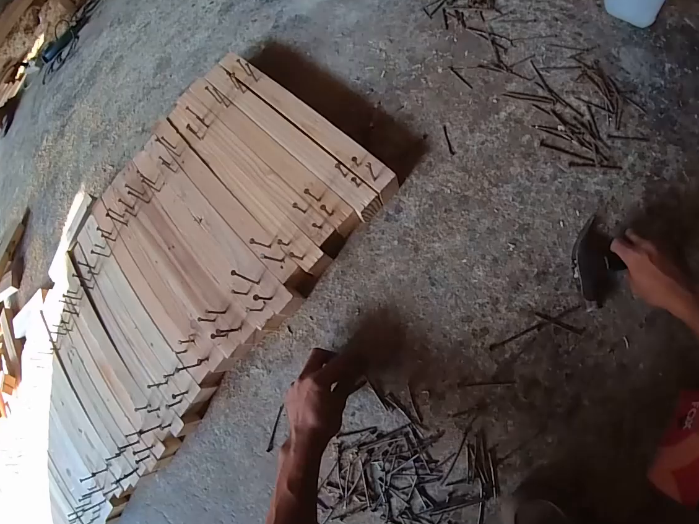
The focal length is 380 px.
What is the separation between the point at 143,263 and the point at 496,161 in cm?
59.4

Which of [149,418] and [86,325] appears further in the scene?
[86,325]

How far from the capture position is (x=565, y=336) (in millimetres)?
448

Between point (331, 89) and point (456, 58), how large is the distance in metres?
0.22

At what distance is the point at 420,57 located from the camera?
0.59 meters

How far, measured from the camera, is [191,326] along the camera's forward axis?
1.756 ft

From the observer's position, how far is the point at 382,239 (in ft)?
1.78

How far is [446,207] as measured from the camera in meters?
0.52

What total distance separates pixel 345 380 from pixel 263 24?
0.74 metres

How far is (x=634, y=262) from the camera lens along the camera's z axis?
0.37m

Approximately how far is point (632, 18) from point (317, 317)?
837 millimetres

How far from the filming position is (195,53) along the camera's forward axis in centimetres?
74.7

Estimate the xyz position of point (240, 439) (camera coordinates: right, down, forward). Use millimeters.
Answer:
(-184, 276, 543)

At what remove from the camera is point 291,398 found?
18.09 inches

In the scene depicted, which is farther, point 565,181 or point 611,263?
point 565,181

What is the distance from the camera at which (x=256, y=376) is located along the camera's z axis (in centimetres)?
55.0

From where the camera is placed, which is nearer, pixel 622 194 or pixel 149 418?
pixel 622 194

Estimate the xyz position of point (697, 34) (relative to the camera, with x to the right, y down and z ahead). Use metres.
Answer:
(0.754, -0.546, 0.469)

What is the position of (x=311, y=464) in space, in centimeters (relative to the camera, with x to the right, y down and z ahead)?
(-5.5, 23.8, 40.6)

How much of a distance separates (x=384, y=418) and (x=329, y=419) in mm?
90

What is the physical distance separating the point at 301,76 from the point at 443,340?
0.51 metres
